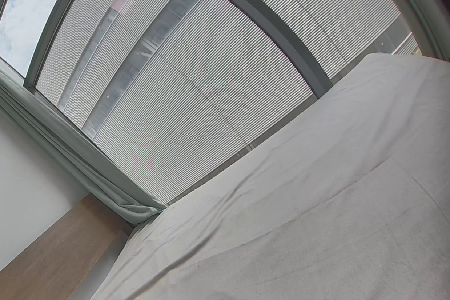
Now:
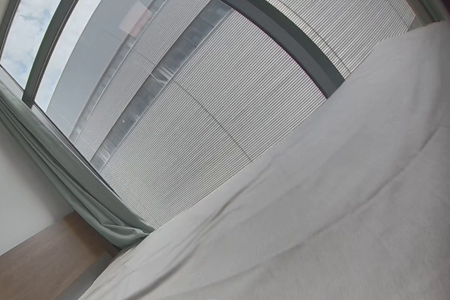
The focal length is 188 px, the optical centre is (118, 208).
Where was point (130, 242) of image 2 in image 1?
[145, 219]
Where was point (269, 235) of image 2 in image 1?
[274, 213]
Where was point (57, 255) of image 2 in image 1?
[81, 236]
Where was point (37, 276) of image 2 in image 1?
[67, 257]
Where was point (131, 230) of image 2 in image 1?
[146, 208]
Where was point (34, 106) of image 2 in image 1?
[36, 93]
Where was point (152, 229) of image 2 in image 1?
[163, 207]
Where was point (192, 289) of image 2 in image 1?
[229, 249]
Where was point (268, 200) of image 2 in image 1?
[271, 188]
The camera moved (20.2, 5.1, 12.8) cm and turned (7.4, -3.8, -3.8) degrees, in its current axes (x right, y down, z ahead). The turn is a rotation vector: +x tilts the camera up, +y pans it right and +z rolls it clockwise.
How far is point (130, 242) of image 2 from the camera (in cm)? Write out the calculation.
In image 1: (145, 219)
Lens distortion: small
Without the rotation = (145, 219) rotated by (-7.4, 3.8, 3.8) degrees = (157, 246)
Shift in x = 157 - 130 = 27 px
Pixels from centre = 157 - 118 = 39 px
Depth = (focal length * move right - pixels from centre * move ahead) / shift = (188 * 20.2 - 39 * 12.8) / 27 = (3797.6 - 499.2) / 27 = 3298.4 / 27 = 122.2 cm
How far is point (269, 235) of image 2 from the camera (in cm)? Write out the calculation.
In image 1: (274, 213)
Lens distortion: too large to triangulate
Estimated depth ≈ 25.9 cm
